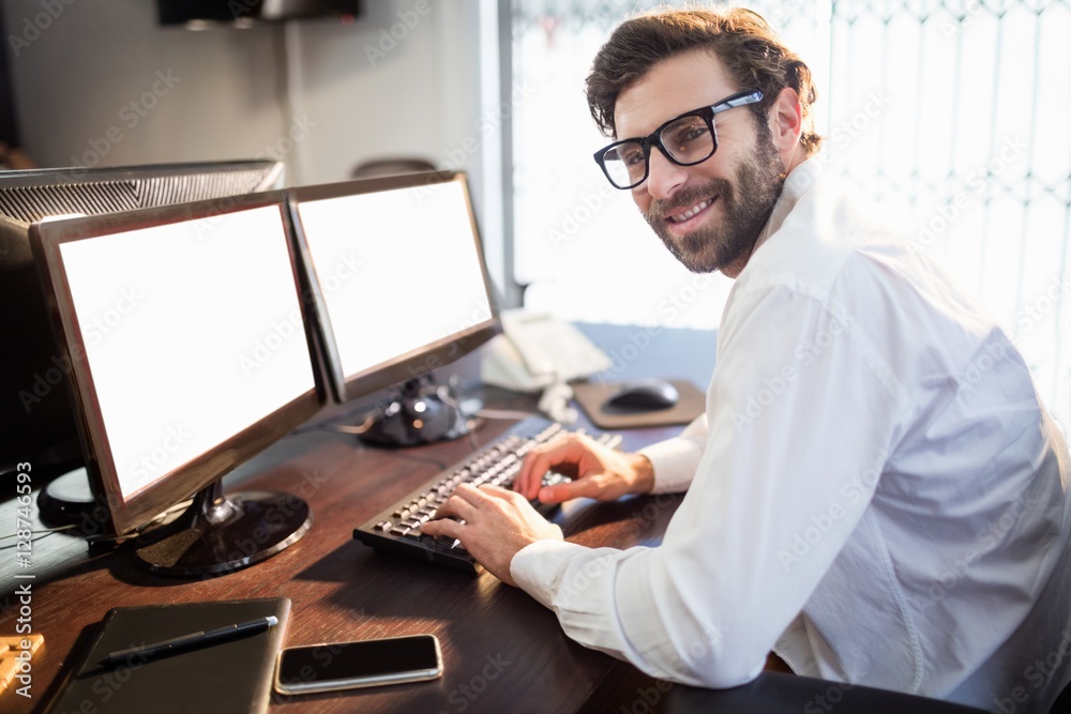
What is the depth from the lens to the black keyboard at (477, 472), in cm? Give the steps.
Edges: (379, 551), (568, 428)
Real span parallel to the image plane ~ 32.5 cm
Span in pixels = sqrt((568 - 379)**2 + (551 - 428)**2) = 225 px
Focal length ~ 850 px
Depth = focal length * real span / span in pixels = 850 * 32.5 / 225 = 122.8 cm
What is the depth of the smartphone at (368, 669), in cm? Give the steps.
Edges: (276, 673), (442, 656)
Real span parallel to the image plane ~ 17.0 cm
Span in pixels = sqrt((442 - 276)**2 + (673 - 656)**2) = 167 px
Depth = focal length * real span / span in pixels = 850 * 17.0 / 167 = 86.5 cm
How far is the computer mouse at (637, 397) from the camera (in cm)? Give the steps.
Edges: (606, 400), (679, 397)
Real span parallel to the image plane ~ 14.5 cm
Span in pixels = sqrt((679 - 606)**2 + (400 - 397)**2) = 73 px
Depth = focal length * real span / span in pixels = 850 * 14.5 / 73 = 168.8 cm
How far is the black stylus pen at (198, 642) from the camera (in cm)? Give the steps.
Edges: (99, 663), (278, 621)
Real span parallel to the image plane ~ 19.3 cm
Span in pixels = sqrt((278 - 99)**2 + (663 - 621)**2) = 184 px
Depth = focal length * real span / span in pixels = 850 * 19.3 / 184 = 89.2 cm
